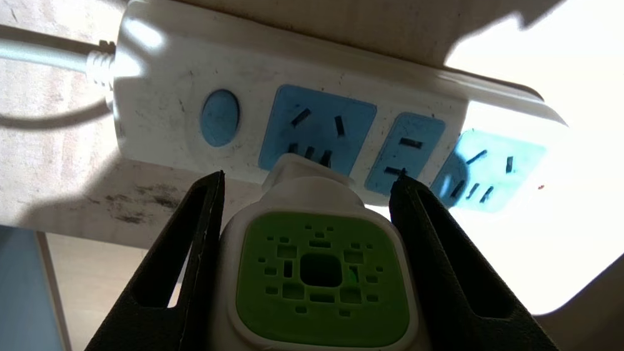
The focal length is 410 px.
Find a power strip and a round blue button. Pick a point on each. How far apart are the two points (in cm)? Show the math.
Power strip: pixel (173, 77), depth ≈ 13.8 cm
Round blue button: pixel (220, 117), depth ≈ 14.4 cm
Offset in the image plane ≈ 2.0 cm
Depth offset = 14.4 - 13.8 = 0.6 cm
Total distance = √(offset in the image plane² + depth offset²) = √(2.0² + 0.6²) = 2.1 cm
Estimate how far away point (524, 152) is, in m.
0.159
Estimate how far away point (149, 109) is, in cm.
14.5
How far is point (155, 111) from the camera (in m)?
0.145
